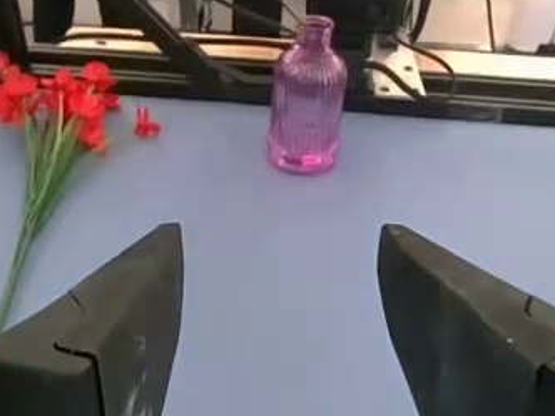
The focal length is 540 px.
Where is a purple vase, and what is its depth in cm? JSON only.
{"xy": [310, 71], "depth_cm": 42.6}
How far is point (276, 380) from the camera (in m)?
0.306
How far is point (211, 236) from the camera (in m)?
0.403
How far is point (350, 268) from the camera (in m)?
0.377
